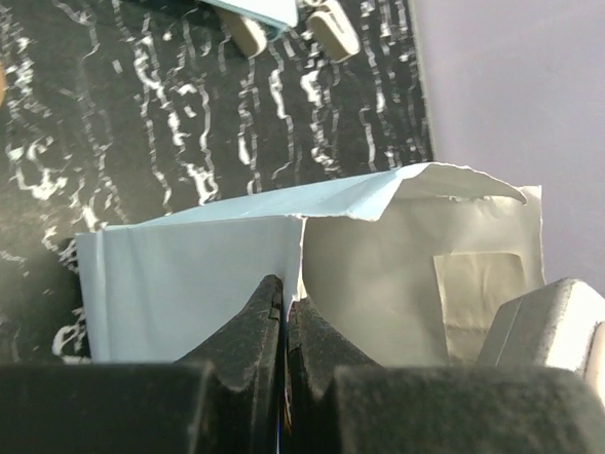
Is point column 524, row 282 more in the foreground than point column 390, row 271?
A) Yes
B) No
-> A) Yes
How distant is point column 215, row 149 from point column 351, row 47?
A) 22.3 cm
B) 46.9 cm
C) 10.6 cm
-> A) 22.3 cm
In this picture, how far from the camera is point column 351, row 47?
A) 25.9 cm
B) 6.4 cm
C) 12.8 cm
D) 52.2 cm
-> D) 52.2 cm
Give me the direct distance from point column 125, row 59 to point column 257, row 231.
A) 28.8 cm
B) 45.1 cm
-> A) 28.8 cm
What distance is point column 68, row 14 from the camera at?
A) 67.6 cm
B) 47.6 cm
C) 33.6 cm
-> C) 33.6 cm
